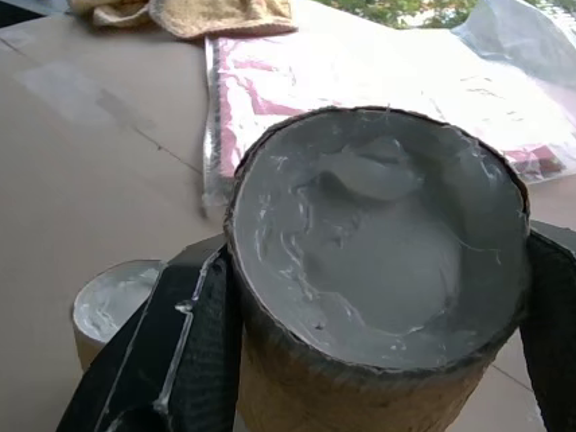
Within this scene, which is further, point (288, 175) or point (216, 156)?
point (216, 156)

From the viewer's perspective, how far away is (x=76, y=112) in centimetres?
53.2

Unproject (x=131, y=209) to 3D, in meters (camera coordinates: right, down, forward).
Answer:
(-0.122, -0.006, 0.426)

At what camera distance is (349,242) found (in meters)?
0.09

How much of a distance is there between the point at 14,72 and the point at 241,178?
60.9cm

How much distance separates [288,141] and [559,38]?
46.9 centimetres

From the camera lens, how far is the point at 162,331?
68mm

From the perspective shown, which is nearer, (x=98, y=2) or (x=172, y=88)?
(x=172, y=88)

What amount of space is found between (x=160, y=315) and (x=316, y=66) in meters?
0.52

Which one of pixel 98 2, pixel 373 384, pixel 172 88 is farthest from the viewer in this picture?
pixel 98 2

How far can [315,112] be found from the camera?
0.10 meters

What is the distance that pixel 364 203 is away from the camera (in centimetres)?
9.4

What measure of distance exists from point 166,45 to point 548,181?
459 millimetres

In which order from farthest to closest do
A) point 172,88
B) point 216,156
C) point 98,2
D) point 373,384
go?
point 98,2, point 172,88, point 216,156, point 373,384

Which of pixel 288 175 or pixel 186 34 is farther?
pixel 186 34

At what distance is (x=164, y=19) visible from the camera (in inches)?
25.51

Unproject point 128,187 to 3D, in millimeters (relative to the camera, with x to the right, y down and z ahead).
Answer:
(-131, -24, 446)

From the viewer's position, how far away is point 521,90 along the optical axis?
1.644 ft

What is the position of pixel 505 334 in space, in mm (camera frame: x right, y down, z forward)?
(34, 18, 81)

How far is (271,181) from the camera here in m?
0.09

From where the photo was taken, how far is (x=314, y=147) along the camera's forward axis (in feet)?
0.32

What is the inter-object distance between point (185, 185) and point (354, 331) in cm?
37.5

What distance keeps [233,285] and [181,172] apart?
1.237ft
